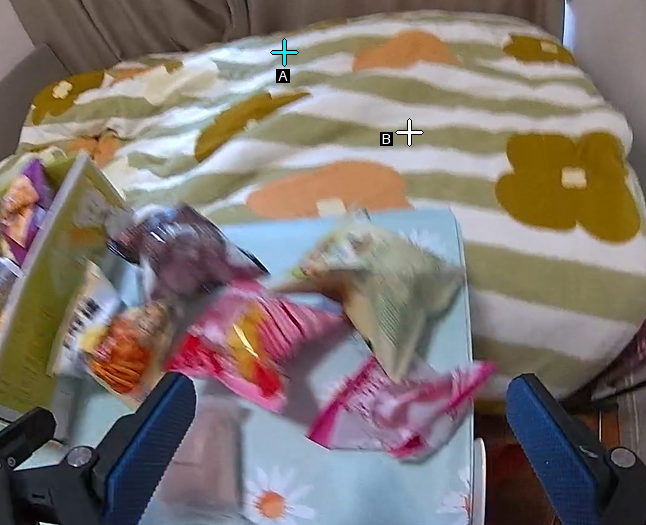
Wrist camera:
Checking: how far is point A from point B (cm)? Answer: The distance is about 50.7 cm.
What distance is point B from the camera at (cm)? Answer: Roughly 68.2 cm.
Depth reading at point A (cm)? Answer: About 92.9 cm from the camera.
